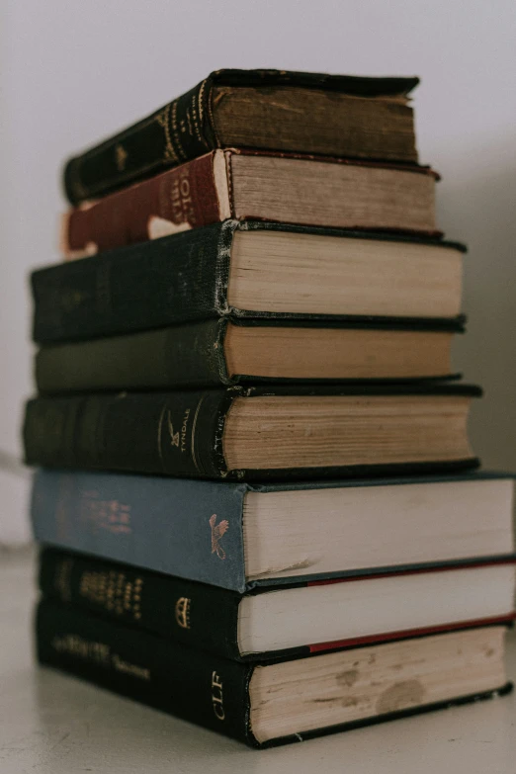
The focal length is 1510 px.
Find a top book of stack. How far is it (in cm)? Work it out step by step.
Pixel: (254, 126)
Edges: (67, 164), (408, 99)
Span in pixels = √((408 - 67)² + (164 - 99)²) = 347 px
True span ≈ 17.4 cm
Distance from the camera = focal length × true span / span in pixels = 1510 × 17.4 / 347 = 75.7 cm
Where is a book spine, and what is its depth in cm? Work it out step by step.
Pixel: (147, 669)
Edges: (37, 624), (248, 709)
Span in pixels = √((248 - 37)² + (709 - 624)²) = 227 px
True span ≈ 11.9 cm
Distance from the camera = focal length × true span / span in pixels = 1510 × 11.9 / 227 = 79.2 cm
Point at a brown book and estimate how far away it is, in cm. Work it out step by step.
Pixel: (255, 200)
Edges: (65, 217), (433, 185)
Span in pixels = √((433 - 65)² + (217 - 185)²) = 369 px
True span ≈ 18.5 cm
Distance from the camera = focal length × true span / span in pixels = 1510 × 18.5 / 369 = 75.7 cm
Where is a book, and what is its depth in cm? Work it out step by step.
Pixel: (276, 525)
Edges: (31, 517), (509, 525)
Span in pixels = √((509 - 31)² + (525 - 517)²) = 478 px
True span ≈ 23.9 cm
Distance from the camera = focal length × true span / span in pixels = 1510 × 23.9 / 478 = 75.5 cm
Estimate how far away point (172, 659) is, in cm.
76.9
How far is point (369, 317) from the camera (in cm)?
75.7
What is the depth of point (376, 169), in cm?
76.6
